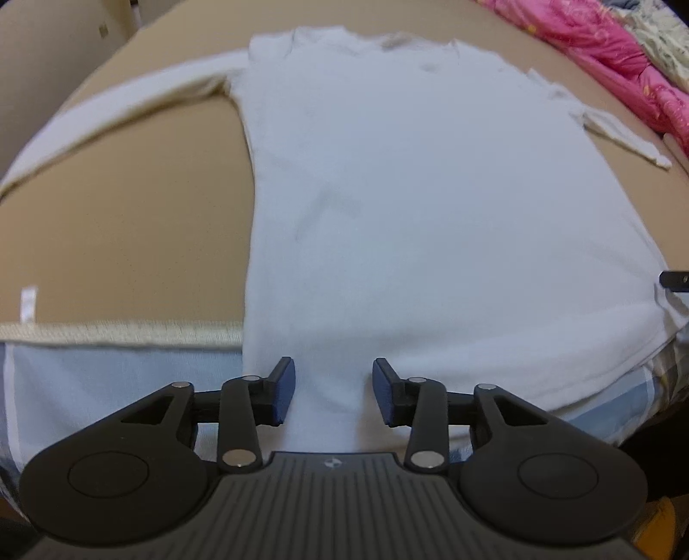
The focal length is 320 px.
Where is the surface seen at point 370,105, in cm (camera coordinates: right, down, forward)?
(3.5, -17.9, 28.4)

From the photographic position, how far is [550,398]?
6.07 inches

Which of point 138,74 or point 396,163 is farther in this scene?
point 138,74

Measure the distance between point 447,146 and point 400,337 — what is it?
7.55 inches

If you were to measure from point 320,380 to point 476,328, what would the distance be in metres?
0.097

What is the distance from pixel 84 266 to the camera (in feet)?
0.603

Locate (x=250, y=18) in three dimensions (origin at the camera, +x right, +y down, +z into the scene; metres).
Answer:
(-0.175, -0.551, 0.477)

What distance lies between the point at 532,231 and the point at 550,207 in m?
0.048

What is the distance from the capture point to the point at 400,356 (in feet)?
0.534

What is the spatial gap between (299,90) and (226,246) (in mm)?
198

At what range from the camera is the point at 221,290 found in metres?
0.185

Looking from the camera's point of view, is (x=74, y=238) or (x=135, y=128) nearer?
(x=74, y=238)

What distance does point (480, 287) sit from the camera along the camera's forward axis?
7.69 inches

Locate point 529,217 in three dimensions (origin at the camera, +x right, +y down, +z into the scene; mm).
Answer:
(163, -57, 231)

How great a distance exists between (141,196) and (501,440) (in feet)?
0.896

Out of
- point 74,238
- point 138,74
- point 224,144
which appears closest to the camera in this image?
point 74,238

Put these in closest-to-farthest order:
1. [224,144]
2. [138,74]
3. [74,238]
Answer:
[74,238], [224,144], [138,74]

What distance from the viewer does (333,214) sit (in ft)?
0.690

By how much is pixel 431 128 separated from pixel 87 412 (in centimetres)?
35.1

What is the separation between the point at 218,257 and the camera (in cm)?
19.6

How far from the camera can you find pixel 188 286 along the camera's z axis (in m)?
0.183

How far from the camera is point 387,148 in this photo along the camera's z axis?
250 mm

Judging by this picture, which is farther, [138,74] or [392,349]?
[138,74]
